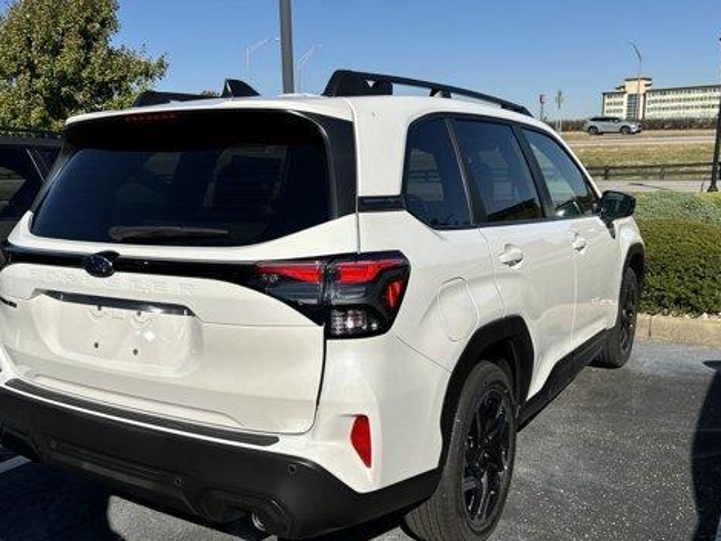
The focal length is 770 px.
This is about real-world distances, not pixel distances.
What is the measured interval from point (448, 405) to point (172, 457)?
957 mm

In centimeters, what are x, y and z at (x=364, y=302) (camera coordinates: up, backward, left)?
(-10, -233, -1)

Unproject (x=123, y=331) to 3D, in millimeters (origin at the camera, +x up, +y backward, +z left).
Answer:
(-210, -2609, 812)

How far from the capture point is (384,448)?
7.91 feet

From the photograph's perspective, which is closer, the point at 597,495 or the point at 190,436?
the point at 190,436

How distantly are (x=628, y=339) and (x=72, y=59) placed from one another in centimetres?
1777

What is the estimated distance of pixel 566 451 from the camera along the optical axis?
4298 millimetres

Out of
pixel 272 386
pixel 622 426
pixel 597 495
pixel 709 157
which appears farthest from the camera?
pixel 709 157

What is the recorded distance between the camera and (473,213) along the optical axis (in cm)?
315

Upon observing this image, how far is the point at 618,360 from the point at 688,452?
1.52 meters

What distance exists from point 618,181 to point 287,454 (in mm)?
27755

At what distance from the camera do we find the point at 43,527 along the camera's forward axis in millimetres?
3379

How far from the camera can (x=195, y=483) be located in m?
2.44

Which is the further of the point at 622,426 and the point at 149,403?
the point at 622,426

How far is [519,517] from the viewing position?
3.51 metres

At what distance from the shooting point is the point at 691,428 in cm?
468

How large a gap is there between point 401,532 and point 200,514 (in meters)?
1.18

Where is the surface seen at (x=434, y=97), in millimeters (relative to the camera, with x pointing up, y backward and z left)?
(735, -3332, -315)

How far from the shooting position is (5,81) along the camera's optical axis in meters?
20.3

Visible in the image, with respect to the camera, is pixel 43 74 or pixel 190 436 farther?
pixel 43 74

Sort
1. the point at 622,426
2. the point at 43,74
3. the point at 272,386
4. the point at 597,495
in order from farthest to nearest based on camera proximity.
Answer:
the point at 43,74 → the point at 622,426 → the point at 597,495 → the point at 272,386

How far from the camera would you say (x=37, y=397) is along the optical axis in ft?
9.35

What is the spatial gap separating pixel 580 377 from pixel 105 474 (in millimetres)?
3926
